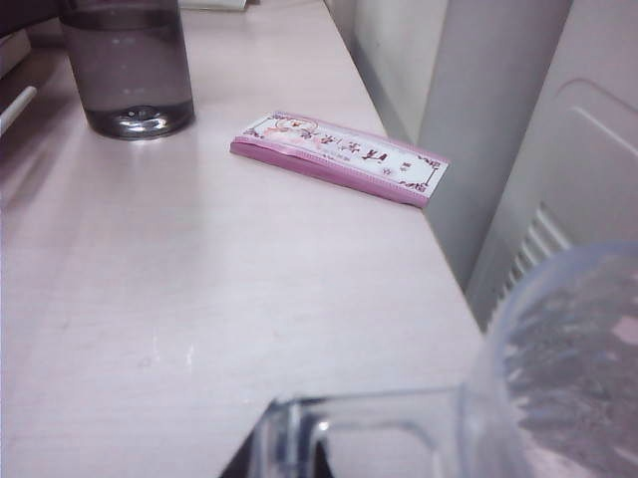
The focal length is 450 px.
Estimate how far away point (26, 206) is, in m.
0.238
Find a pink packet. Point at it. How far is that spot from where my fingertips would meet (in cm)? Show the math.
Where the fingertips would meet: pixel (283, 421), depth ≈ 9.5 cm
Pink packet: pixel (339, 156), depth ≈ 27.7 cm
Ahead = object depth − fingertip depth = 27.7 − 9.5 = 18.2 cm
Right of the fingertips ≈ 1.7 cm
Down from the fingertips ≈ -8.9 cm
Total distance = √(ahead² + right² + down²) = √(18.2² + 1.7² + (-8.9)²) = 20.3 cm
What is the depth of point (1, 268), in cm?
20.4
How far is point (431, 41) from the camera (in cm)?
32.2
